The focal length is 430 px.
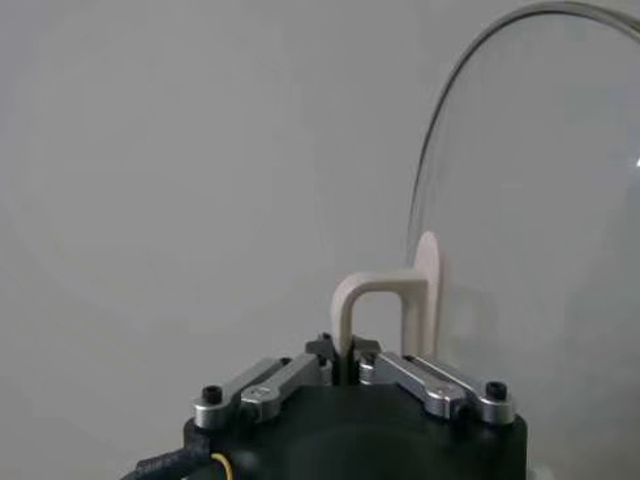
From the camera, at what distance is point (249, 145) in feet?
1.911

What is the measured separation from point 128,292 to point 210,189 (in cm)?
22.0

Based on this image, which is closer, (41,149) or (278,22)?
(278,22)

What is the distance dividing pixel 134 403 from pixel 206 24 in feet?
1.960

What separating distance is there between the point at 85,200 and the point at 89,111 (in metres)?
0.132

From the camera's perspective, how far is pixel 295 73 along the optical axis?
55.0cm

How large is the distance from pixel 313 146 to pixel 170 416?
49.8 cm

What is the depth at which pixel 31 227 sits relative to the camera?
676 millimetres

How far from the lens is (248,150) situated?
58.4cm

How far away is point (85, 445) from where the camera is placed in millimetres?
747

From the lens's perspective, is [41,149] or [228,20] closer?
[228,20]

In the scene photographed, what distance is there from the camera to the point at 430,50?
1.701ft

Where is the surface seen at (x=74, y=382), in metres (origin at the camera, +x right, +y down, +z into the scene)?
(-0.420, 0.244, 0.723)

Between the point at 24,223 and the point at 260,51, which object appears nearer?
the point at 260,51

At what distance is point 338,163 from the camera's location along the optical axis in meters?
0.566

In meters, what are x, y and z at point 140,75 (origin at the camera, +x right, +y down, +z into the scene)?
(-0.249, -0.228, 0.591)

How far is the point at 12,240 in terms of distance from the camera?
2.255 feet

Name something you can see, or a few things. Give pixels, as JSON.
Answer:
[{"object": "bar handle", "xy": [387, 303]}, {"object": "glass lid", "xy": [576, 236]}]
